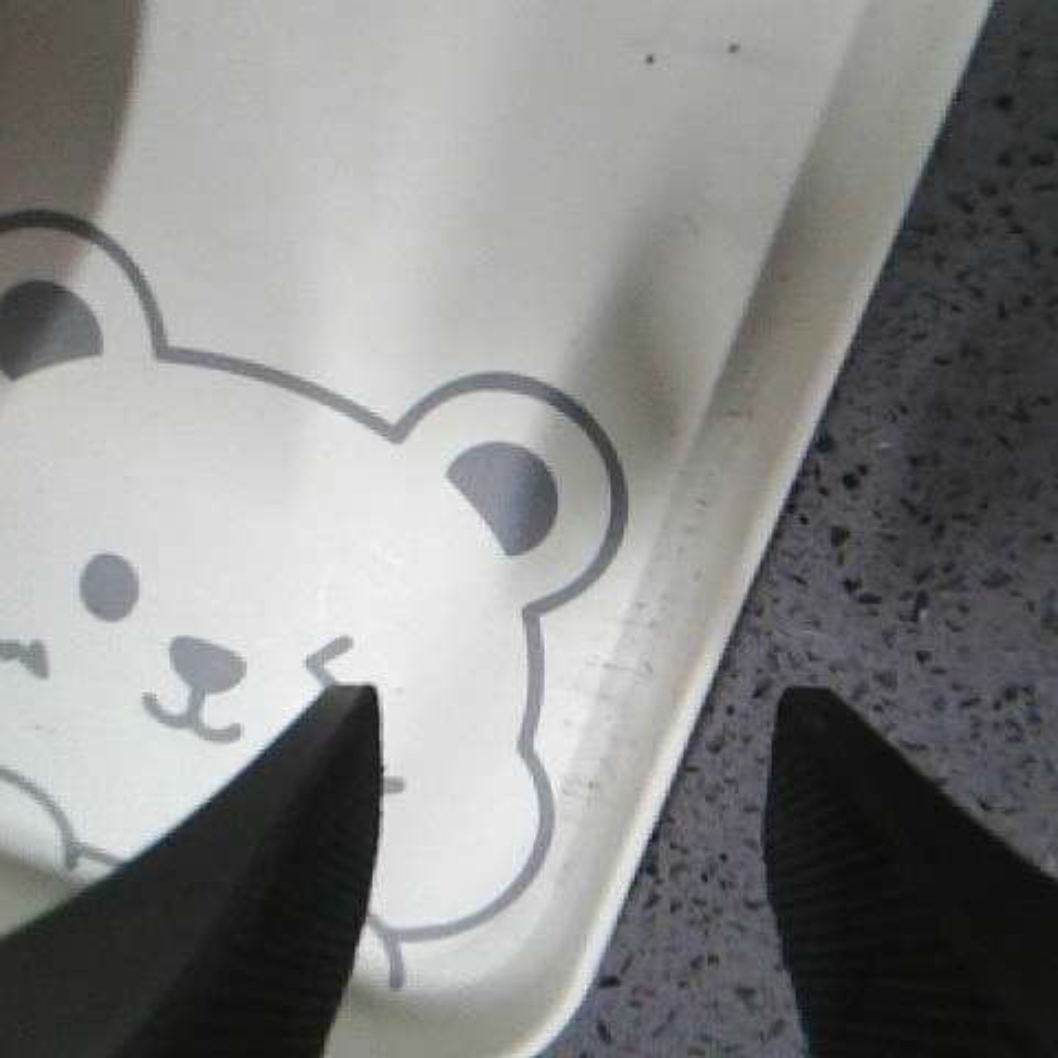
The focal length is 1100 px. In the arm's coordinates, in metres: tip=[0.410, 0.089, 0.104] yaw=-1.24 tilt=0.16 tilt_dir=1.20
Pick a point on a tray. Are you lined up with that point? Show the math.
Tray: at (329, 369)
Spot straight below the gripper: (612, 631)
Error right in the picture ≈ -0.041 m
Error up in the picture ≈ 0.036 m
Picture right, in the arm's axes = (cos(yaw), sin(yaw)) = (cos(-1.24), sin(-1.24)) = (0.325, -0.946)
Picture up, in the arm's axes = (-sin(yaw), cos(yaw)) = (0.946, 0.325)
Move = error right × picture right + error up × picture up = -0.041 × (0.325, -0.946) + 0.036 × (0.946, 0.325) = (0.021, 0.050) m
Goal = tip + move = (0.410, 0.089) + (0.021, 0.050) = (0.431, 0.139) m
Distance to move = √(0.021² + 0.050²) = 0.054 m
Lined up (within 0.02 m)? 0.054 ≥ 0.02, so no
